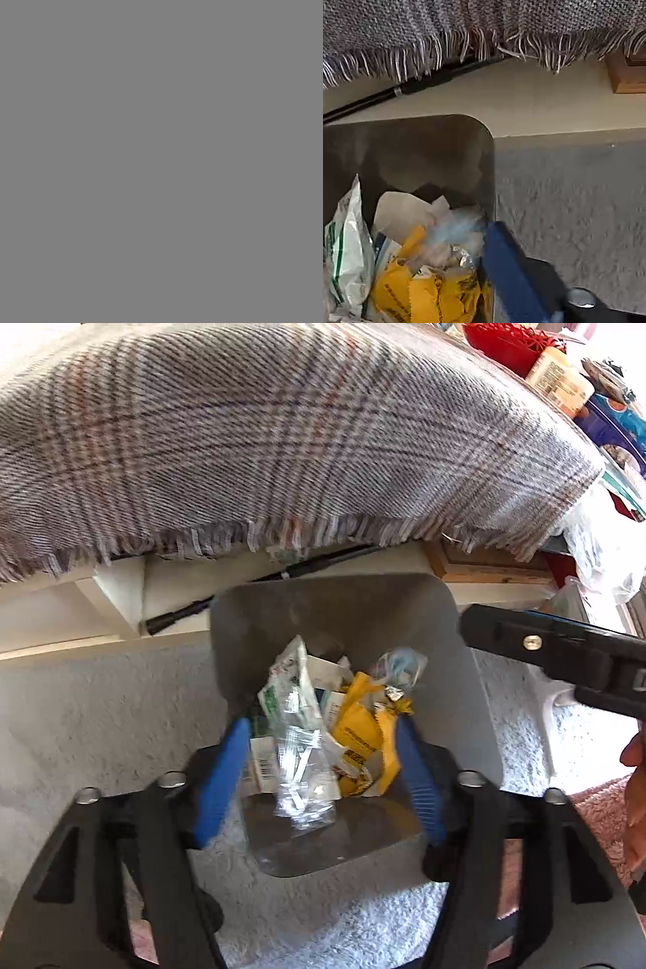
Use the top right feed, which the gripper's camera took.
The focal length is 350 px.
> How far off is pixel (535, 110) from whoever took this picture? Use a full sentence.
The camera is separated from pixel (535, 110) by 40.0 cm.
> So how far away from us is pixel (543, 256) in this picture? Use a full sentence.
Measured from the camera, pixel (543, 256) is 39.5 cm away.
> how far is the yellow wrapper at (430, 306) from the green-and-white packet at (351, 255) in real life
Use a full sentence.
The vector from the green-and-white packet at (351, 255) to the yellow wrapper at (430, 306) has a length of 8.1 cm.
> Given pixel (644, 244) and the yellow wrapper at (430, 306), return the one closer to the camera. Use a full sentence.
Pixel (644, 244) and the yellow wrapper at (430, 306) differ in depth, and the closer of them is the yellow wrapper at (430, 306).
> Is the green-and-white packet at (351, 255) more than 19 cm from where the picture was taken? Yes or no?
Yes
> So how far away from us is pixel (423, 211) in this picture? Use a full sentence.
The distance from the camera to pixel (423, 211) is 32.6 cm.
